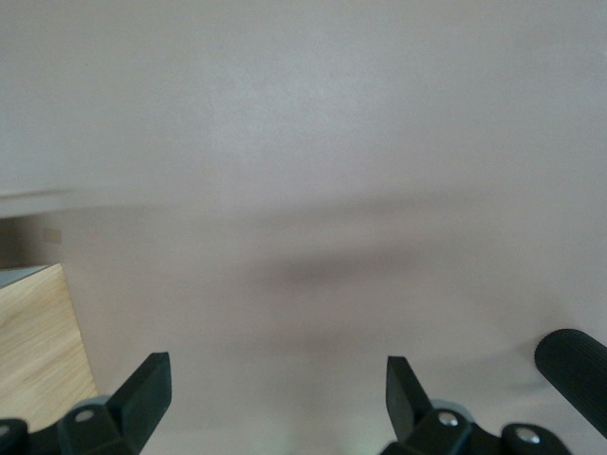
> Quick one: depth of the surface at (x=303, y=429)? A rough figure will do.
62 centimetres.
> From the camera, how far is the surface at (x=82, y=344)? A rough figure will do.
Close to 60 centimetres.
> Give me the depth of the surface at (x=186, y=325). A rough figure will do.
I'd say 59 centimetres.
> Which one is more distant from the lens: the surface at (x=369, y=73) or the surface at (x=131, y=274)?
Looks like the surface at (x=131, y=274).
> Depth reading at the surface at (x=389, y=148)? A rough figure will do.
About 51 centimetres.
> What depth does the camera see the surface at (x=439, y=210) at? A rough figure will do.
Looks like 53 centimetres.
